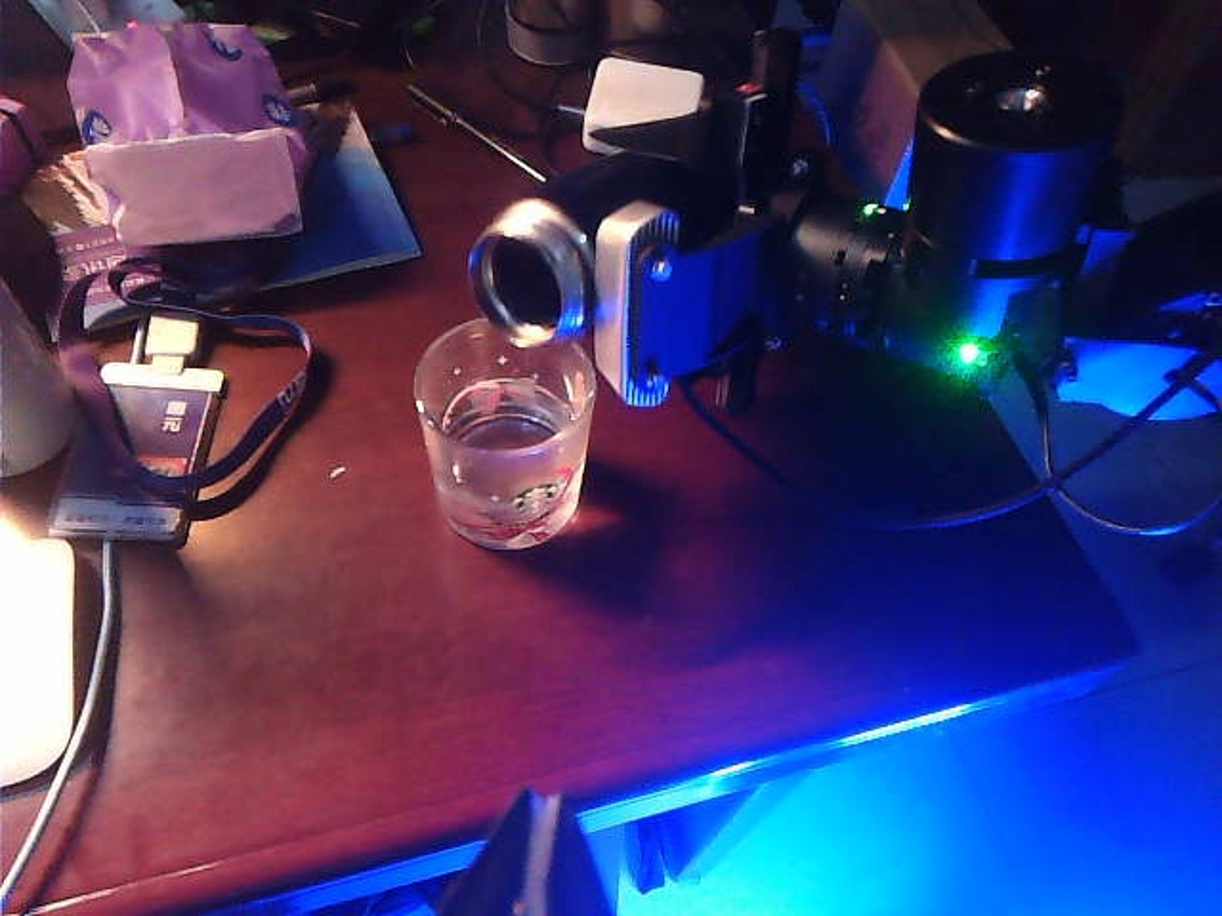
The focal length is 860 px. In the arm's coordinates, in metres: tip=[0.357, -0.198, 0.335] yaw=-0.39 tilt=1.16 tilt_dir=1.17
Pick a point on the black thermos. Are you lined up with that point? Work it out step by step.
Black thermos: at (575, 258)
Spot straight below the gripper: below the image
Gap right in the image ~ -0.009 m
Gap up in the image ~ 0.225 m
Image right, in the arm's axes = (cos(yaw), sin(yaw)) = (cos(-0.39), sin(-0.39)) = (0.925, -0.380)
Image up, in the arm's axes = (-sin(yaw), cos(yaw)) = (0.380, 0.925)
Move = gap right * image right + gap up * image up = -0.009 * (0.925, -0.380) + 0.225 * (0.380, 0.925) = (0.077, 0.212) m
Goal = tip + move = (0.357, -0.198) + (0.077, 0.212) = (0.434, 0.014) m
Distance to move = sqrt(0.077**2 + 0.212**2) = 0.226 m
Lined up (within 0.02 m)? 0.226 >= 0.02, so no
